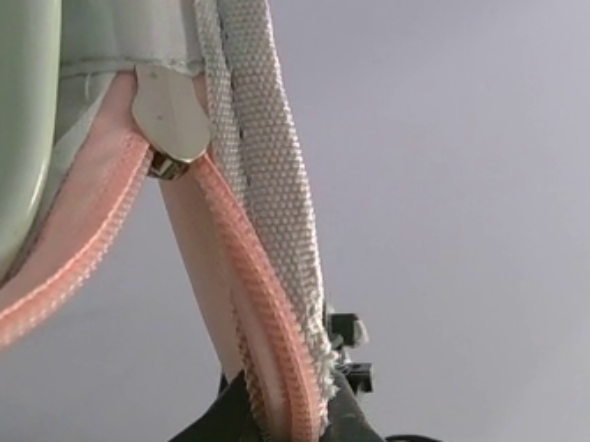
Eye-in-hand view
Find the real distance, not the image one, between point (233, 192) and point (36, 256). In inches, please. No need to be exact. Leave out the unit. 1
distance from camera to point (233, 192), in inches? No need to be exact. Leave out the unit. 4
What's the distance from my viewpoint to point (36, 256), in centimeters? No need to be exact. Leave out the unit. 8
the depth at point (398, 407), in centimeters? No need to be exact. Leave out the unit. 79
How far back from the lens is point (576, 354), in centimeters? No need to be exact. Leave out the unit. 83
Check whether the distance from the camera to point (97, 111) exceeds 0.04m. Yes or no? yes
